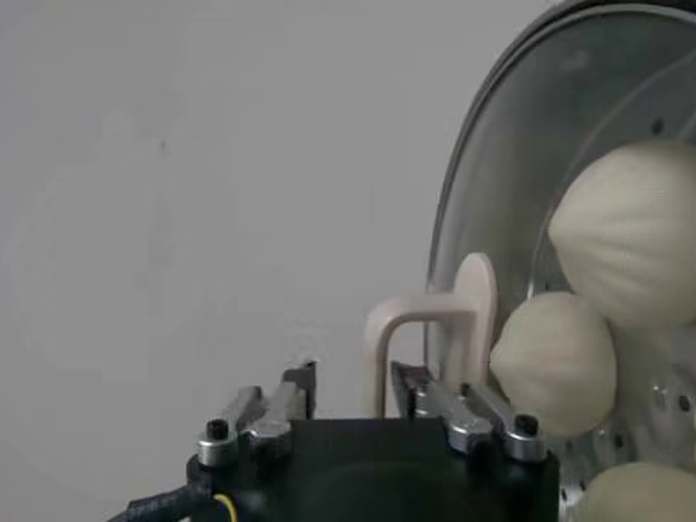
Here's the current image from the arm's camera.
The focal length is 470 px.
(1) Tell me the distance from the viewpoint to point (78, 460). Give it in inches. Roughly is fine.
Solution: 20 inches.
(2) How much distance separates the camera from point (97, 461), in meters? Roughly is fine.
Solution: 0.50 meters.
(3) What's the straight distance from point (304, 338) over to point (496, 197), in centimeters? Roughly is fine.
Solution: 28 centimeters.
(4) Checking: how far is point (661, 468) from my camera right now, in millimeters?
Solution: 195 millimeters.
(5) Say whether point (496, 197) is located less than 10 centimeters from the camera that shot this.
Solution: No.
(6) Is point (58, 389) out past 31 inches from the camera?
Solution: No.
